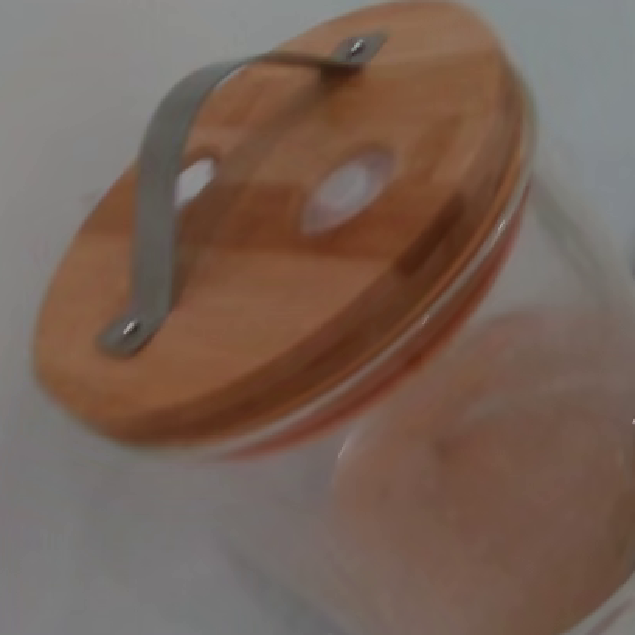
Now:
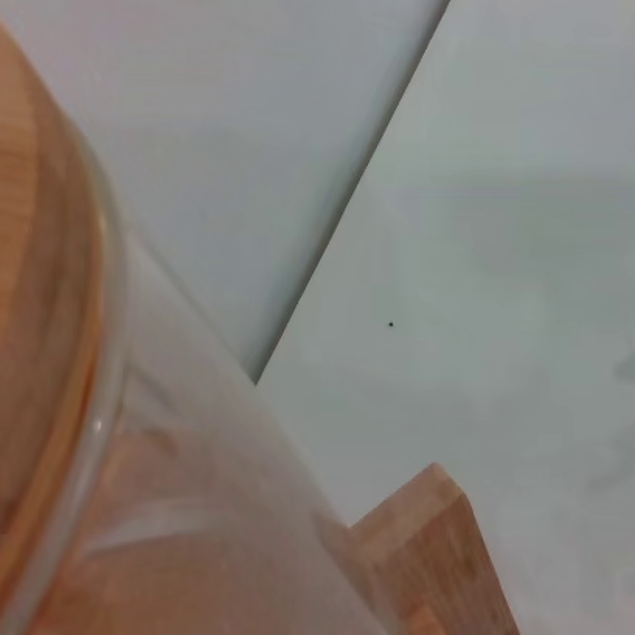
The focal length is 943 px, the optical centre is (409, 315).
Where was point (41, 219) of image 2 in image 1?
[501, 76]
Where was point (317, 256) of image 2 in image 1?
out of view
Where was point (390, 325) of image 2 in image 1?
out of view
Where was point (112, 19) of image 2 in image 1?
hidden
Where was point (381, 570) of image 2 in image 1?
out of view
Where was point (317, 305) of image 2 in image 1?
out of view
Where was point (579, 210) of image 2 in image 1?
out of view
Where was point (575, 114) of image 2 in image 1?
out of view
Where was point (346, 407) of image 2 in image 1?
out of view
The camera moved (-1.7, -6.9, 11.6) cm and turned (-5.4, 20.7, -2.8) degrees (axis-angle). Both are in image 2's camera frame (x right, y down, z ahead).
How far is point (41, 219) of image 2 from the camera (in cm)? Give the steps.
In image 1: (501, 76)
Lens distortion: small
Without the rotation = (501, 76) rotated by (5.4, -20.7, 2.8) degrees = (166, -34)
Shift in y = -34 − 219 = -253 px
Pixels from centre = -34 − 315 = -349 px
Depth = (focal length × move down − pixels from centre × move ahead) / shift = (943 × (-6.9) − (-349) × 11.6) / (-253) = (-6506.7 − (-4048.4)) / (-253) = -2458.3 / (-253) = 9.7 cm
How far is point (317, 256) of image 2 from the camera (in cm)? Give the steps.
In image 1: out of view, so can't triangulate
Estimated depth ≈ 52.6 cm
